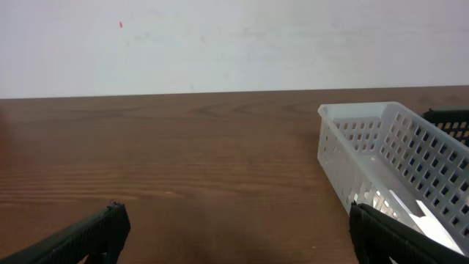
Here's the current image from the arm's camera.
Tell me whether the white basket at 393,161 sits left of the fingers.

No

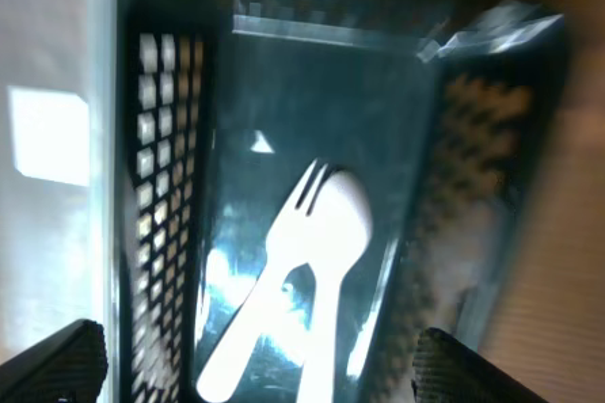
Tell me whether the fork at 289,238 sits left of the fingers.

No

